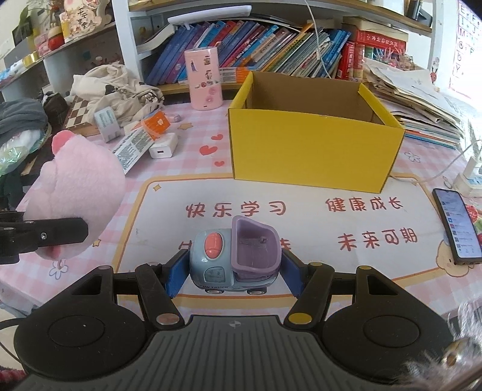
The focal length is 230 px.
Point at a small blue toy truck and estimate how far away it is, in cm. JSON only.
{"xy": [229, 259], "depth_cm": 11.8}
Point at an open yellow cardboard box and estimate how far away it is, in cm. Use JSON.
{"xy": [313, 150], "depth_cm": 27.7}
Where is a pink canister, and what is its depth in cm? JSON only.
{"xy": [205, 81], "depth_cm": 49.5}
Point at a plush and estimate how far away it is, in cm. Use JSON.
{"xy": [75, 180], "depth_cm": 13.2}
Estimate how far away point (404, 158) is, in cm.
37.3
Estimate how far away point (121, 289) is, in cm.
8.3
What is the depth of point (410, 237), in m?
0.246
